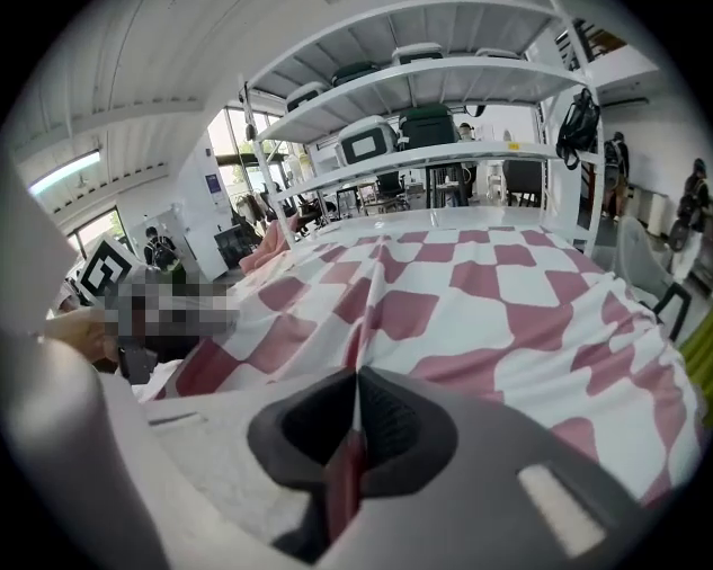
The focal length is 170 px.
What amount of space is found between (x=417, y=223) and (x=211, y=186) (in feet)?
14.902

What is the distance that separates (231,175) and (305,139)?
12.608 ft

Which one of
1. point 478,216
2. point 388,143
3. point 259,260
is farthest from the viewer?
point 259,260

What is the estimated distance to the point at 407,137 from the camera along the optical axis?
26.52 inches

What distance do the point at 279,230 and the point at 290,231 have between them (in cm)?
98.4

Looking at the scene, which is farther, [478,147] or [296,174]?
[296,174]

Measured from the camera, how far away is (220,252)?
10.306 ft

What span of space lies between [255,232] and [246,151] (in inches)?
92.03

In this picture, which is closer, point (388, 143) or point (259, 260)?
point (388, 143)

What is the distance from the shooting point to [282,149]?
4335mm

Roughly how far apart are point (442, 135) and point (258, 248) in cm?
216.5

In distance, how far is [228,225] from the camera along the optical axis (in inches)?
132.69

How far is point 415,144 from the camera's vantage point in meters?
0.698

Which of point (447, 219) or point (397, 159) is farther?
point (447, 219)

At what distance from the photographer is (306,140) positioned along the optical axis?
1153 mm

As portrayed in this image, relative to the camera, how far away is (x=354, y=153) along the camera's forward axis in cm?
80.7

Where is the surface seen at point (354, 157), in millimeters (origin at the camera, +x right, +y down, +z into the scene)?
(-13, -710, 818)

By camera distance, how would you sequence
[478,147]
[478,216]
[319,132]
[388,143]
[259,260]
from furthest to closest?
[259,260], [319,132], [478,216], [388,143], [478,147]

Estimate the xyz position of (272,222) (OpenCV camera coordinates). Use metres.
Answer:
(-1.092, -0.809, 2.006)

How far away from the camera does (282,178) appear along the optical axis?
14.725 ft

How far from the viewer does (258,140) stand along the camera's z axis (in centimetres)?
81.4

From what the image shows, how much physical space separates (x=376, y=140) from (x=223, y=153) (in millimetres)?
4764

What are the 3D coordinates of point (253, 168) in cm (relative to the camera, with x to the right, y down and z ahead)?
(-285.0, -324.3, 378.5)
